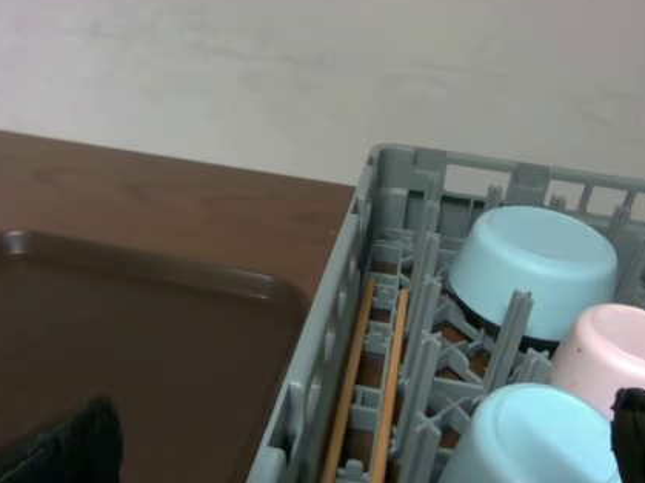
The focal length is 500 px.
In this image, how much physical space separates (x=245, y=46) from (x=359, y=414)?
1.471 feet

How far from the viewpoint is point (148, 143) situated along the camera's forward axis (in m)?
0.67

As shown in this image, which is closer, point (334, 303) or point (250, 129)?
point (334, 303)

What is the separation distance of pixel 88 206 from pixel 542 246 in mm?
441

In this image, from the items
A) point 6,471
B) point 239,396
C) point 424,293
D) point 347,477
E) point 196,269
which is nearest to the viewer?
point 6,471

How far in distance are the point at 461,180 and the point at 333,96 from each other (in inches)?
7.66

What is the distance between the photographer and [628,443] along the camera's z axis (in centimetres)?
8.1

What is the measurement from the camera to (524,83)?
20.83 inches

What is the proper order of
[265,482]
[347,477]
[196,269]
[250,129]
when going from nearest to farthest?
[265,482] → [347,477] → [196,269] → [250,129]

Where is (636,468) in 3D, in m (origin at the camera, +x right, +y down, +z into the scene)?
(0.052, 0.038, 0.078)

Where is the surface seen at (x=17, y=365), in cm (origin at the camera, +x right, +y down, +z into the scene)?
(-19.4, 7.9, 32.8)

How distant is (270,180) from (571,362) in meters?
0.46

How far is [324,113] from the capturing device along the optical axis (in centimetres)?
59.4

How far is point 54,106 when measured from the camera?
2.204ft

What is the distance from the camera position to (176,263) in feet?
1.40

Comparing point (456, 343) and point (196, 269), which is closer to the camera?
point (456, 343)

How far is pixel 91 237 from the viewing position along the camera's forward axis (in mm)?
479

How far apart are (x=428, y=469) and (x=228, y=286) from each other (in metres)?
0.25

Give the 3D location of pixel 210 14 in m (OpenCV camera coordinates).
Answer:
(-0.125, -0.255, 0.573)

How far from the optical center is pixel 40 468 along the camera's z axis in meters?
0.07

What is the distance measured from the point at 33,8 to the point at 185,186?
0.28 m

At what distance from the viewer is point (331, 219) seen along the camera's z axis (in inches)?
21.53
